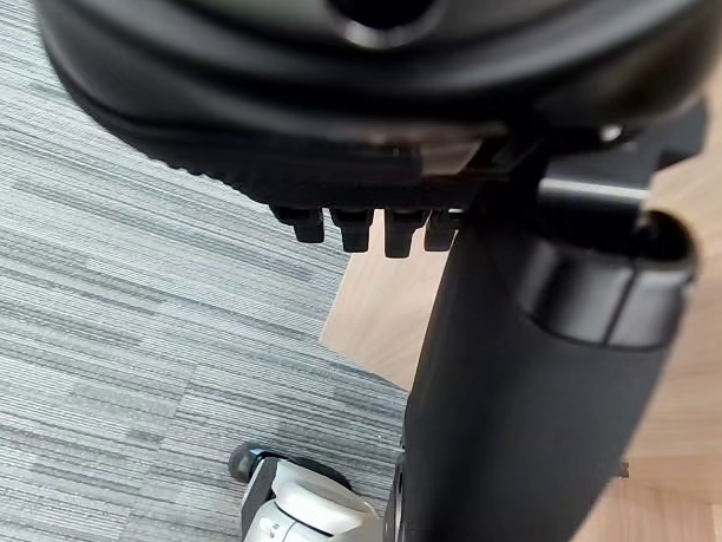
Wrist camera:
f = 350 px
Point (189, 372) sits 22.7 inches from the camera.
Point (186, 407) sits 21.8 inches from the camera.
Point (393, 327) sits 16.3 inches from the camera.
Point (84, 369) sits 21.6 inches from the camera.
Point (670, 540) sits 21.2 inches from the camera.
